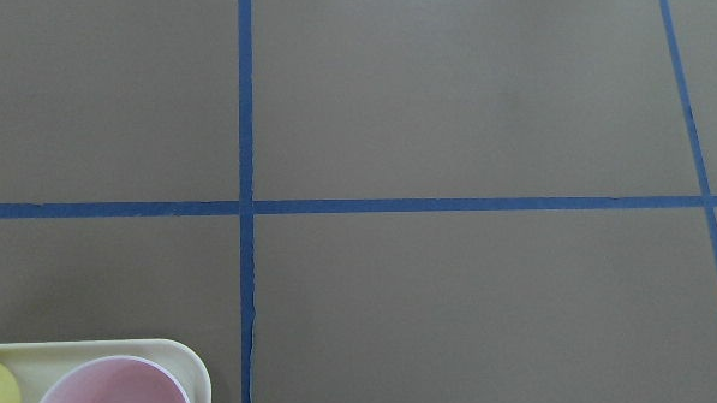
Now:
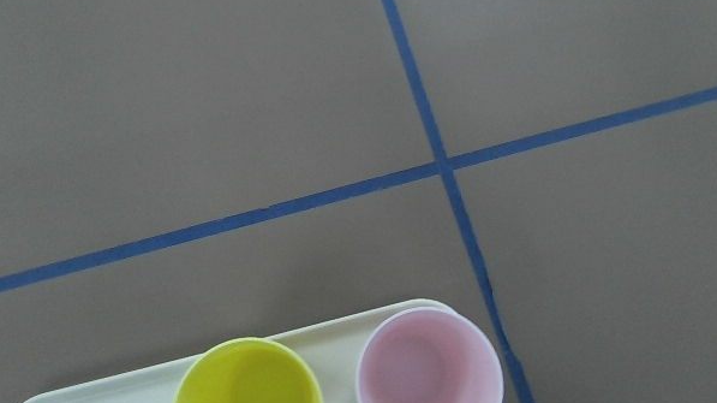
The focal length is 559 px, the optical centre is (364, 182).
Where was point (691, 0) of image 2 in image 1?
[535, 112]
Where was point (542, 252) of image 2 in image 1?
[316, 318]
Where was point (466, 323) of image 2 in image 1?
[180, 382]
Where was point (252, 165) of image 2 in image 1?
[40, 154]
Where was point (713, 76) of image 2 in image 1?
[532, 190]
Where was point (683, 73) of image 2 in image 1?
[506, 180]
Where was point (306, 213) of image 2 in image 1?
[83, 220]
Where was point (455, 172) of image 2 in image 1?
[255, 217]
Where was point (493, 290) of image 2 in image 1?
[253, 346]
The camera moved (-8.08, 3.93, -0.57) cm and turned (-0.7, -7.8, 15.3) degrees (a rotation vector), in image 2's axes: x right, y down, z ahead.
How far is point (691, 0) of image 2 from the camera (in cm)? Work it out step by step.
Match in image 1: (535, 112)
Lens distortion: small
Corrected for the turn = (535, 112) rotated by (0.7, 7.8, -15.3) degrees = (594, 46)
Parallax in x = 594 - 691 = -97 px
Pixels from centre = 594 - 364 = 230 px
Depth = (focal length * move right - pixels from centre * move ahead) / parallax = (559 * (-8.08) - 230 * (-0.57)) / (-97) = (-4516.72 - (-131.1)) / (-97) = -4385.62 / (-97) = 45.2 cm
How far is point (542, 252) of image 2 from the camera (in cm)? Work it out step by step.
Match in image 1: (316, 318)
Lens distortion: small
Corrected for the turn = (316, 318) rotated by (0.7, 7.8, -15.3) degrees = (428, 309)
Parallax in x = 428 - 542 = -114 px
Pixels from centre = 428 - 364 = 64 px
Depth = (focal length * move right - pixels from centre * move ahead) / parallax = (559 * (-8.08) - 64 * (-0.57)) / (-114) = (-4516.72 - (-36.48)) / (-114) = -4480.24 / (-114) = 39.3 cm
